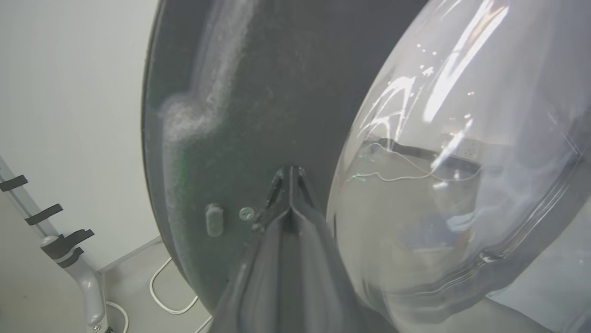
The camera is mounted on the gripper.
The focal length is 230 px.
From where this photo was taken, how far away is the surface at (72, 181) (inches)? Answer: 19.9 inches.
From where this photo was taken, how far away is the grey stand near (87, 282) (inches)? Answer: 22.3 inches.
From where this photo was taken, how far away is the surface at (51, 147) (inches)? Answer: 18.4 inches.
From where this photo was taken, how far away is the surface at (53, 252) (inches)? Answer: 20.2 inches.
From where this photo was taken, how far away is the surface at (49, 208) (inches)? Answer: 19.8 inches.
From where this photo was taken, how far away is the surface at (64, 267) (inches)? Answer: 21.0 inches.
